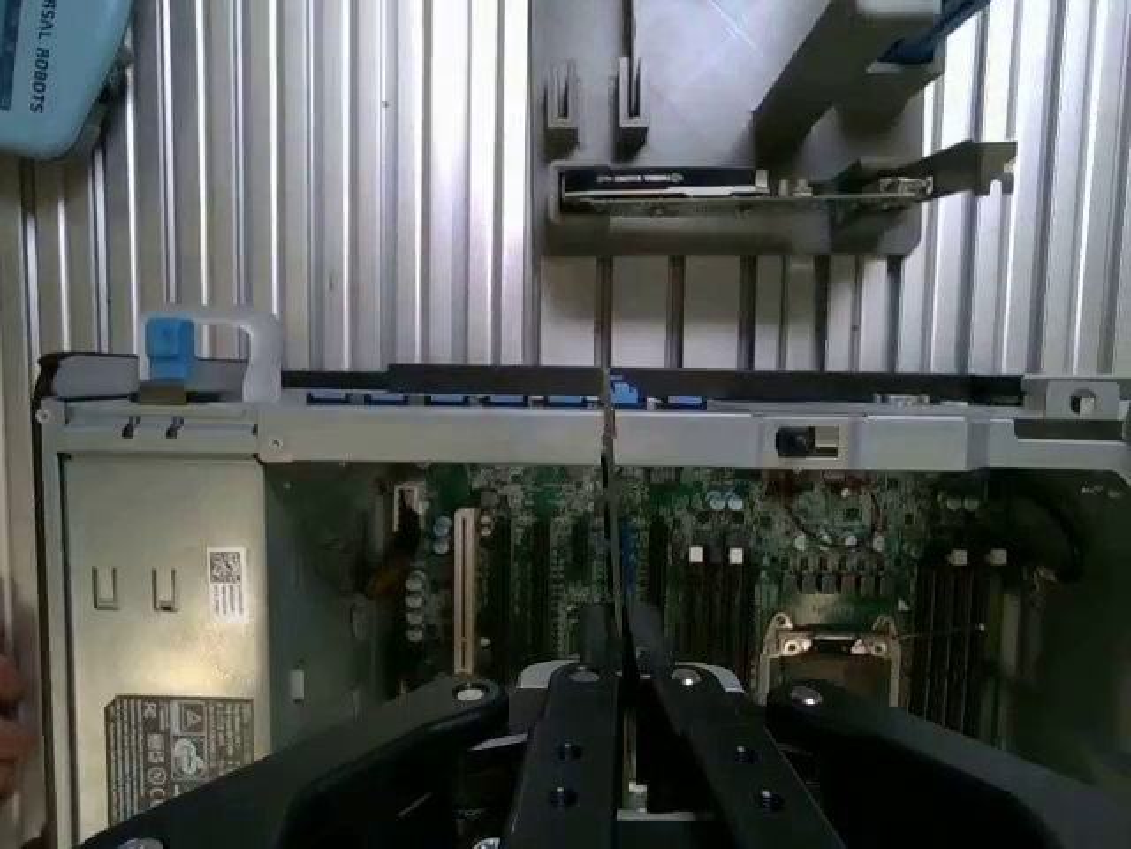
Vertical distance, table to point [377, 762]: 30 centimetres
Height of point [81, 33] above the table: 3 centimetres
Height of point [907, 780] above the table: 30 centimetres
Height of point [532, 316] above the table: 0 centimetres
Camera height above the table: 39 centimetres
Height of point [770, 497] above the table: 2 centimetres
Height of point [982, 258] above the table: 0 centimetres
